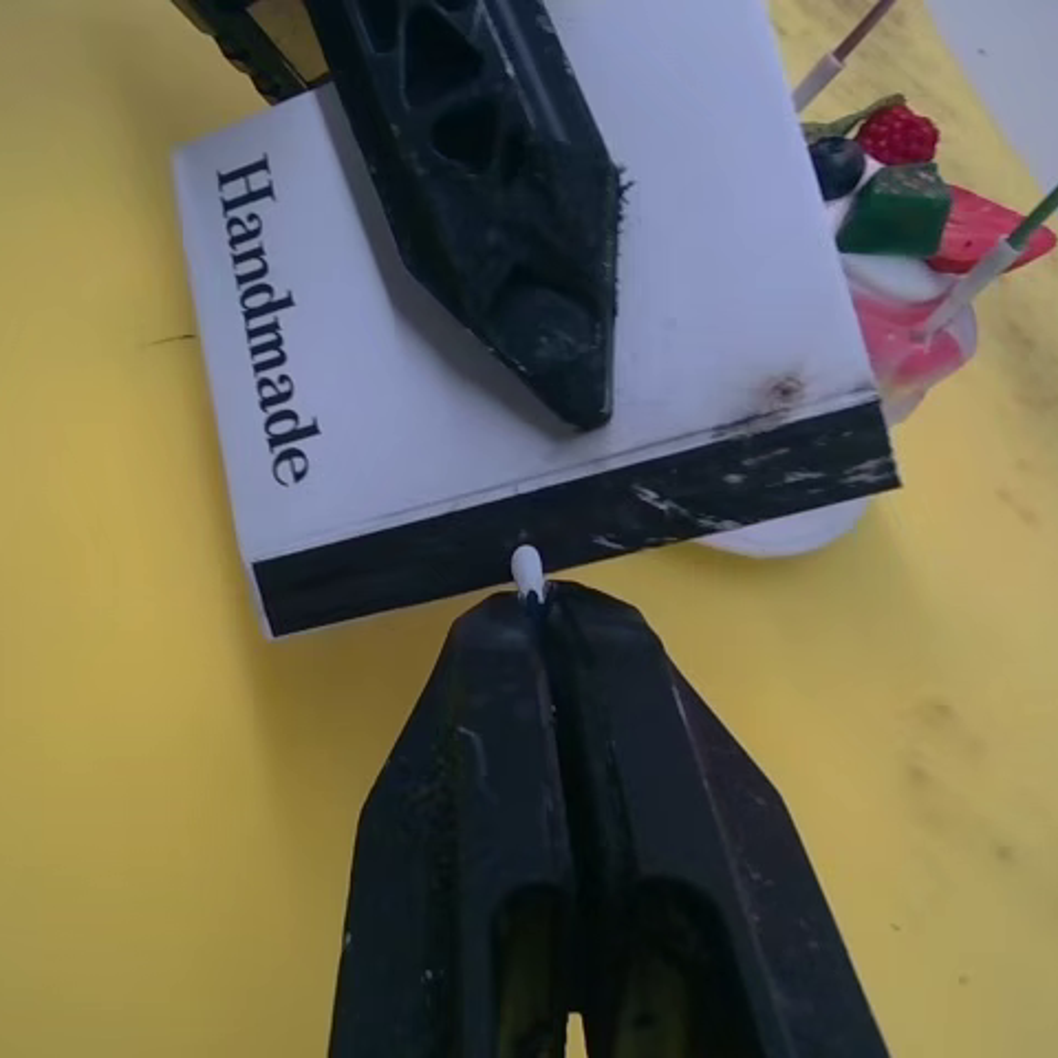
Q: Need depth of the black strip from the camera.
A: 10.9cm
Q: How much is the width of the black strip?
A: 1.1cm
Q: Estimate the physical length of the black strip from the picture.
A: 8.2cm
